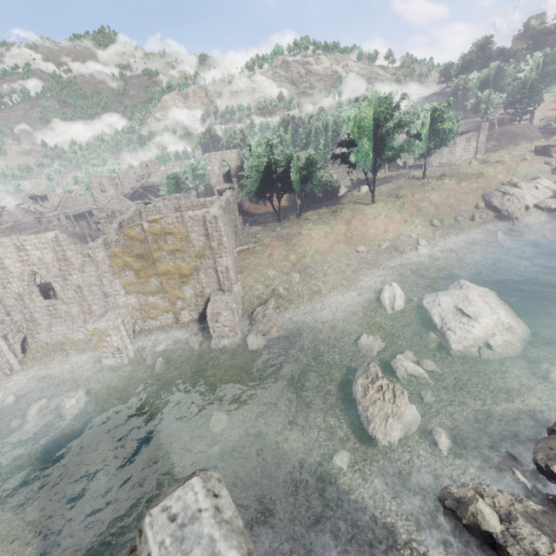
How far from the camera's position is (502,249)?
2906 centimetres

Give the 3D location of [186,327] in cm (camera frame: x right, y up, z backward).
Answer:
(-824, -441, -2498)

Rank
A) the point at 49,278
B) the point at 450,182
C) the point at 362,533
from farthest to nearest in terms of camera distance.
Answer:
1. the point at 450,182
2. the point at 49,278
3. the point at 362,533

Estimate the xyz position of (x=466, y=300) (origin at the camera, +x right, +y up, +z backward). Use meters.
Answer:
(14.03, -1.65, -20.73)

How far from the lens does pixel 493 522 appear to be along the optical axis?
28.4ft

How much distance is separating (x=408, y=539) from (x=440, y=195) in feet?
119

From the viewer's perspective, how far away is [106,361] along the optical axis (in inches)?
902

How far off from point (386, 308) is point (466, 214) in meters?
20.9

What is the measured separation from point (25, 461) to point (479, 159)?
60661 millimetres

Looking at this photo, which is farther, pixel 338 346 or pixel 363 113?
pixel 363 113

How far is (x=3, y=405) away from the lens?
68.1ft

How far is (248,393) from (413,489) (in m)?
10.2

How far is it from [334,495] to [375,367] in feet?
22.3

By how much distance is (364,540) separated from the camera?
10242 mm

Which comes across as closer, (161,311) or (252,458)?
(252,458)

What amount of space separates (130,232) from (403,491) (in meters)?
23.5

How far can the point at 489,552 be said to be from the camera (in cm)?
890

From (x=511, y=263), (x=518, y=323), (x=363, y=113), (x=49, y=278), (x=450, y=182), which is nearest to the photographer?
(x=518, y=323)

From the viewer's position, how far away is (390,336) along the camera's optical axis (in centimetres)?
2028

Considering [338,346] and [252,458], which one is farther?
[338,346]

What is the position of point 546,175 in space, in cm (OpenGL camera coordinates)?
(3362, 1281, -3488)

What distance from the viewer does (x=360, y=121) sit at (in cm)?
3041

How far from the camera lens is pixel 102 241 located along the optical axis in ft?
72.9
